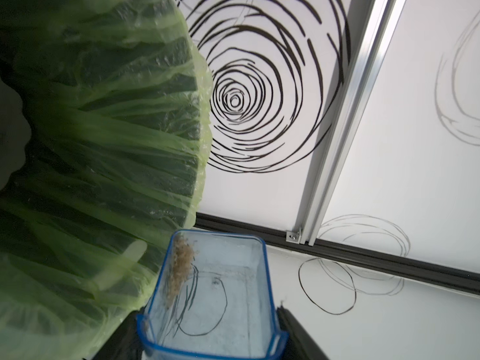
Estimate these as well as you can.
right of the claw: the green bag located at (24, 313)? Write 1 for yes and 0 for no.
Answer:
0
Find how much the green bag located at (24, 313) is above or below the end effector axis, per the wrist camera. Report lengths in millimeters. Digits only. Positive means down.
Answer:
-19
